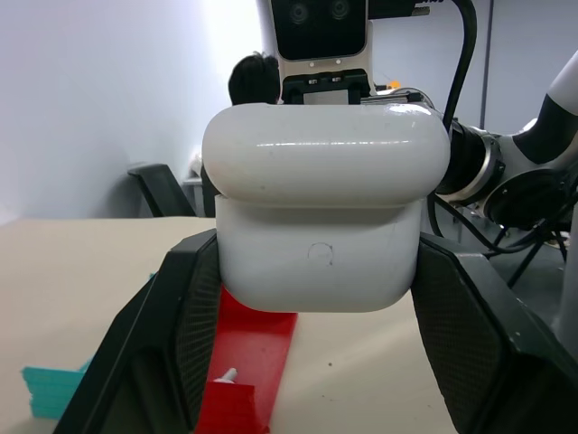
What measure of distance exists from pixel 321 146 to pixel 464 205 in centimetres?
29.0

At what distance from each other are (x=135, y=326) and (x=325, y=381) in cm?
23.7

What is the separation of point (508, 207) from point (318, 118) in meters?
0.29

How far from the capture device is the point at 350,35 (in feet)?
0.55

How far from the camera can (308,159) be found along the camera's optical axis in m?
0.07

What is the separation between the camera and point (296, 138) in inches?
2.83

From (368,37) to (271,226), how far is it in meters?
0.13

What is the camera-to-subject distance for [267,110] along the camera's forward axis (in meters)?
0.08

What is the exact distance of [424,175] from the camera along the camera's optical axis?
0.07m

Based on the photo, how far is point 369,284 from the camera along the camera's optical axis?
0.272ft

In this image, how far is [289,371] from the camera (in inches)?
11.08

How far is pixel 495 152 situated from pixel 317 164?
0.933 feet

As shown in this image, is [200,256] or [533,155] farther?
[533,155]

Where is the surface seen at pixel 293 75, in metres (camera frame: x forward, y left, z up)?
(0.180, -0.004, 0.073)

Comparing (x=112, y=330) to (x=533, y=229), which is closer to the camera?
(x=112, y=330)

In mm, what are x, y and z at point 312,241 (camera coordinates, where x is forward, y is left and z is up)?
(82, -6, -5)

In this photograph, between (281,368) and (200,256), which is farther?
(281,368)

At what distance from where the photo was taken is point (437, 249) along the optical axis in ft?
0.27

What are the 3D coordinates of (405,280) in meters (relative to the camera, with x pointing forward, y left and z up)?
(0.085, -0.029, -0.015)

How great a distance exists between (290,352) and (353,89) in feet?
0.74

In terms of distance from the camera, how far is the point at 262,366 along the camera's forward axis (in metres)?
0.29
